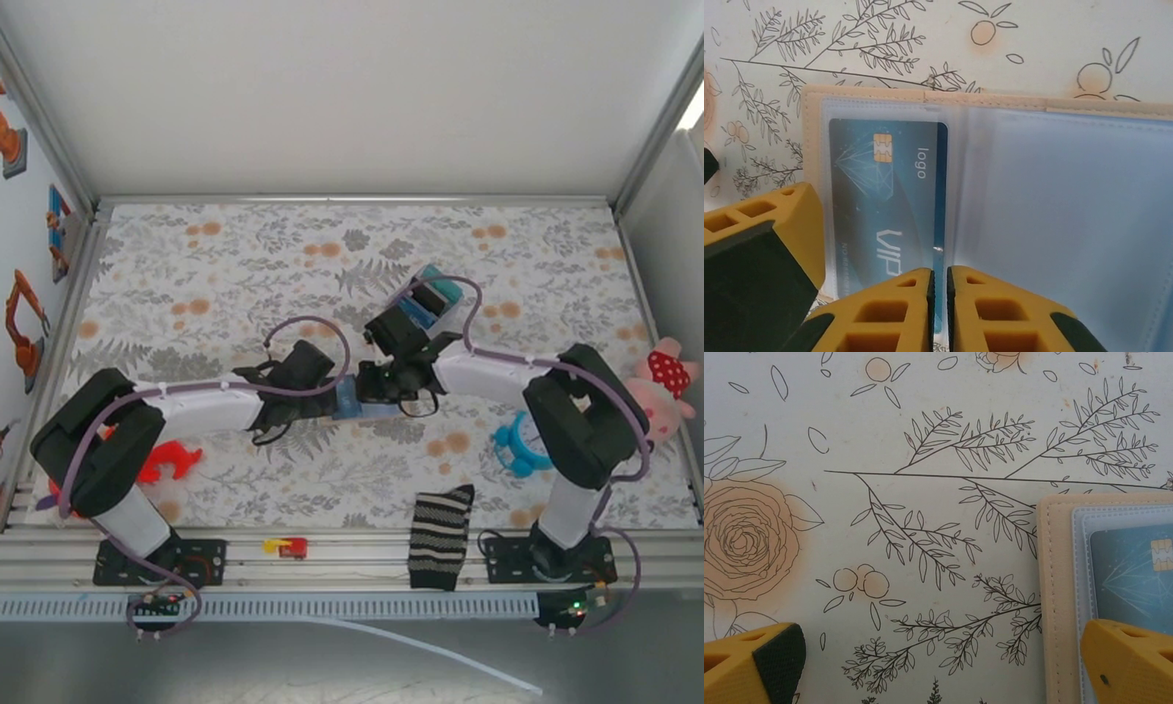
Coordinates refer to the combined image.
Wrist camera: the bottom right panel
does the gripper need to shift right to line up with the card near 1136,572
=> Yes
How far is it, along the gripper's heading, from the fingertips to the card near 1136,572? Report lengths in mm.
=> Approximately 16 millimetres
